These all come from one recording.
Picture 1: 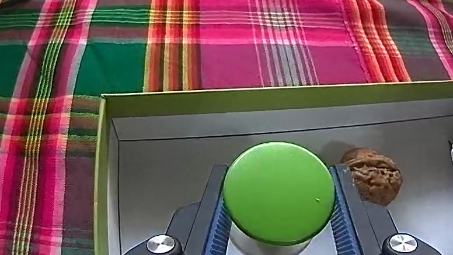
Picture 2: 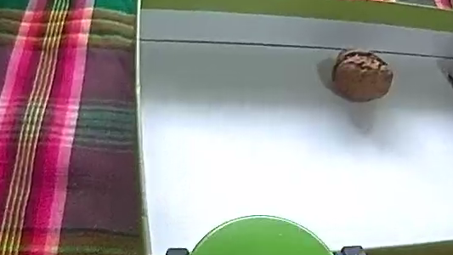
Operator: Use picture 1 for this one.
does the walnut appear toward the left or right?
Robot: Right
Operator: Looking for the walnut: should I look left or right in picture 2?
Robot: Right
